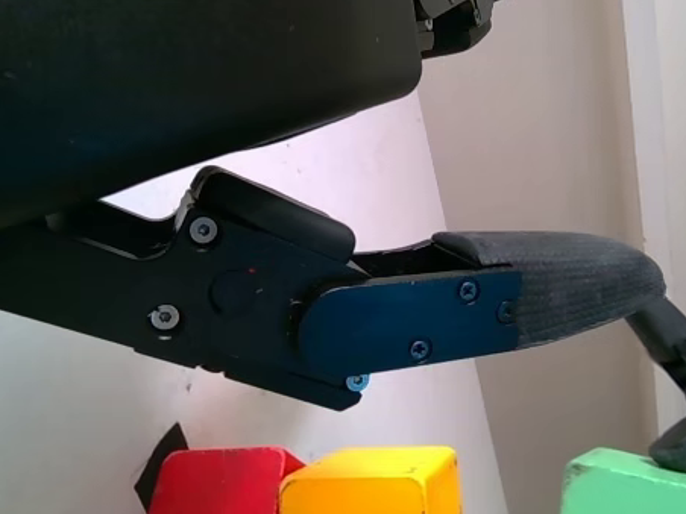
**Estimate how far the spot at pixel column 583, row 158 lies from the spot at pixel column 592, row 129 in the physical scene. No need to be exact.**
Approximately 33 millimeters.

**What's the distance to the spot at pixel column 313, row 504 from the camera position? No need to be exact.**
The camera is 166 millimeters from the spot at pixel column 313, row 504.

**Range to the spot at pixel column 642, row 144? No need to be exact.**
Approximately 609 millimeters.

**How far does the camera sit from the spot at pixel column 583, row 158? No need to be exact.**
That's 643 millimeters.

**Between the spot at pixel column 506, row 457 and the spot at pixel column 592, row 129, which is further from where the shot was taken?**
The spot at pixel column 506, row 457 is the more distant one.

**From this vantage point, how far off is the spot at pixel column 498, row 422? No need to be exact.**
The camera is 787 millimeters from the spot at pixel column 498, row 422.

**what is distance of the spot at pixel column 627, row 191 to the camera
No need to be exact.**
Close to 645 millimeters.

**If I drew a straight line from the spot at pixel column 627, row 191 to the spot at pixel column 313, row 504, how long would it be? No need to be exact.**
That's roughly 596 millimeters.

